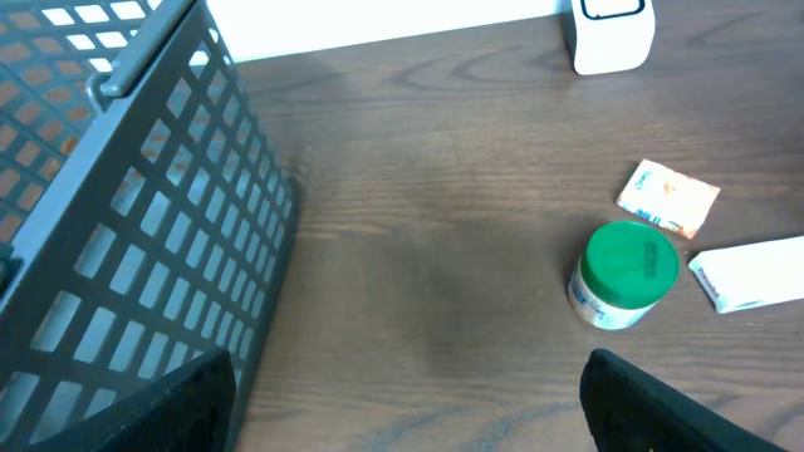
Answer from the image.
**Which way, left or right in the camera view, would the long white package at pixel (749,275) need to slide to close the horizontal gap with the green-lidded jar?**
left

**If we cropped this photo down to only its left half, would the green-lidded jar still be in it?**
no

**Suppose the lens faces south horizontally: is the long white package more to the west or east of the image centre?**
west

